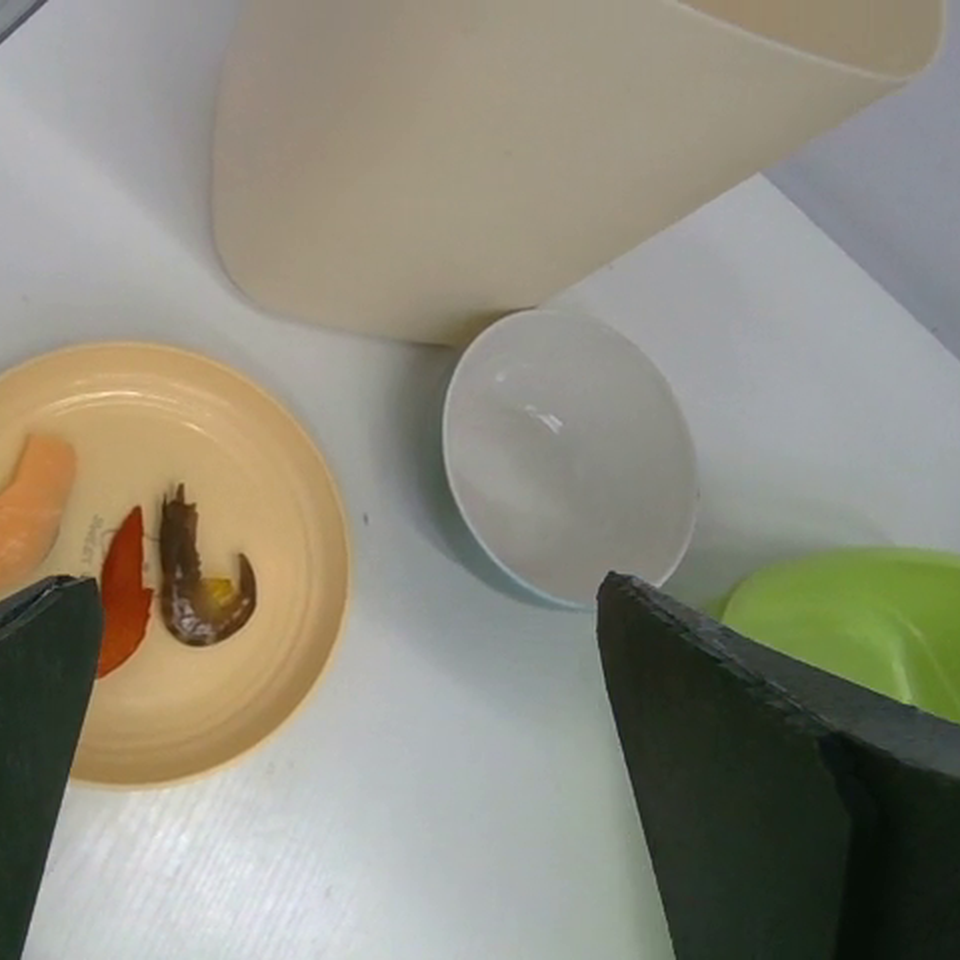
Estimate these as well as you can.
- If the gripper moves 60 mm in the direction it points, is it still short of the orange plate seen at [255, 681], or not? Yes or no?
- yes
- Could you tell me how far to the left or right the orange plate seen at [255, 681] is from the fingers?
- 46 mm to the left
